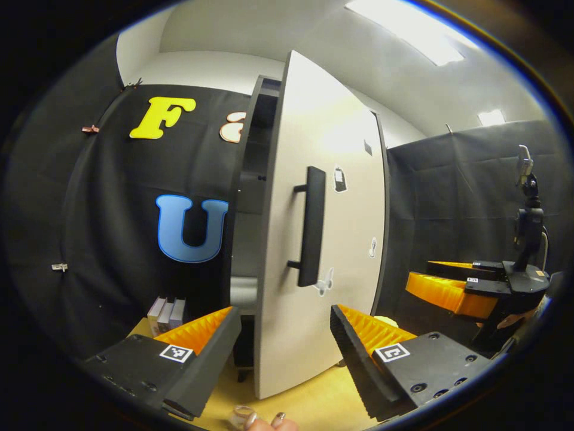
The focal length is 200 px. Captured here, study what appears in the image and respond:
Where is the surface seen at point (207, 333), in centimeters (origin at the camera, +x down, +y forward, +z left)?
(8.6, 9.4, 5.1)

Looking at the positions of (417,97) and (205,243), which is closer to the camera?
(205,243)

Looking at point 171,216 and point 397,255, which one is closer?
point 171,216

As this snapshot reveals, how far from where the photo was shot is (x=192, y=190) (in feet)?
2.385

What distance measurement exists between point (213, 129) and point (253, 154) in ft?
1.168

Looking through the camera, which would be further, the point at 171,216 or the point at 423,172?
the point at 423,172

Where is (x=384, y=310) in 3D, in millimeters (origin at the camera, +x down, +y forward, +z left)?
(772, 1084, -707)

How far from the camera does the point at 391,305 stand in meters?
1.053

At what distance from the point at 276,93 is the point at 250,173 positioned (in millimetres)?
320

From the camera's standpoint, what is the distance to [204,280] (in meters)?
0.699

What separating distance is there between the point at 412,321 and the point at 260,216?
122.9 centimetres

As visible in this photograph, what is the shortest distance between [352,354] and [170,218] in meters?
0.794

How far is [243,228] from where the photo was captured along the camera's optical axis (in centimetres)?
61.4

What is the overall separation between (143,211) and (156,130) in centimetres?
45.1

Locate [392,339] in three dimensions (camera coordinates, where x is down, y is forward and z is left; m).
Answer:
(0.083, 0.078, -0.063)

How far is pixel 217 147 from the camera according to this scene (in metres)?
0.792

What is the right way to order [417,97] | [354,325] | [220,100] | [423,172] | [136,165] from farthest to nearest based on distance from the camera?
[417,97], [423,172], [220,100], [136,165], [354,325]

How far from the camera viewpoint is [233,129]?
83.7 cm

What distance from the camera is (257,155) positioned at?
654 mm

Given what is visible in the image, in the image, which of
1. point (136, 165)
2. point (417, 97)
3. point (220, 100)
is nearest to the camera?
point (136, 165)

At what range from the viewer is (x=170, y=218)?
2.223 feet

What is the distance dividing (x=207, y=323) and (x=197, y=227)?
68.6cm

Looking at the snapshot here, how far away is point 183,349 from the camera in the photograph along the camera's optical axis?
64 mm
